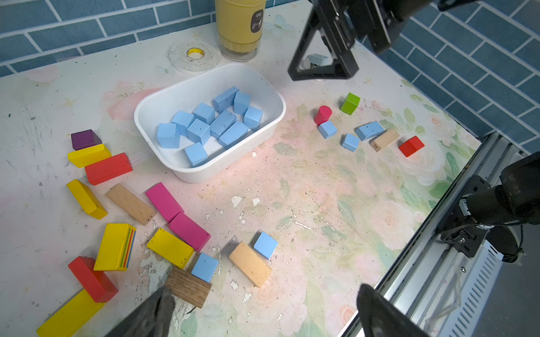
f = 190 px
**Question:** dist the magenta block seen at <195, 236> to the yellow block seen at <81, 191> in centimeters?
**Answer:** About 17.7 cm

**Question:** depth of the magenta block seen at <195, 236>
Give it in centimeters.
**Answer:** About 28.5 cm

**Question:** How big is the magenta block seen at <195, 236> along its longest side in centimeters?
**Answer:** About 6.1 cm

**Question:** What's the distance to the yellow block seen at <81, 191> from the camera position in centimeters?
**Answer:** About 27.6 cm

